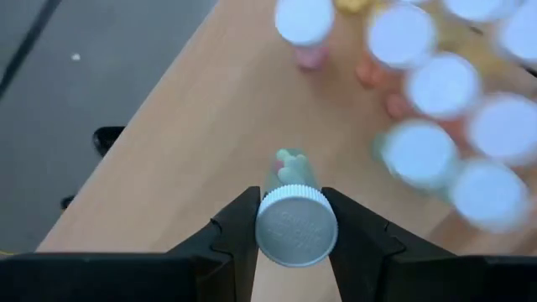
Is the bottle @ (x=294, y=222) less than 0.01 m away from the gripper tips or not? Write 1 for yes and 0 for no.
0
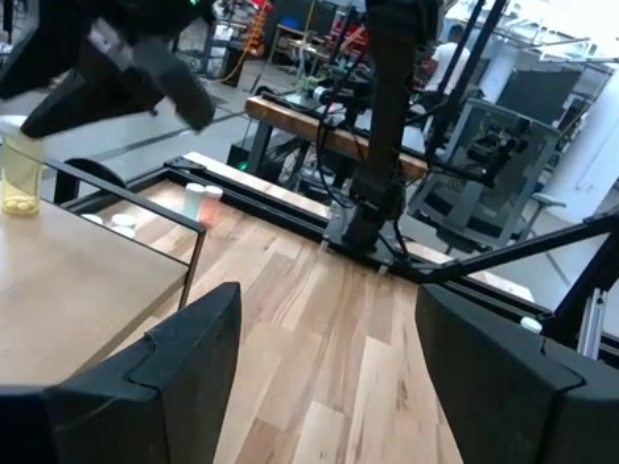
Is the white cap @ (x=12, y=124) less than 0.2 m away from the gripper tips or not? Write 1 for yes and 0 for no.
0
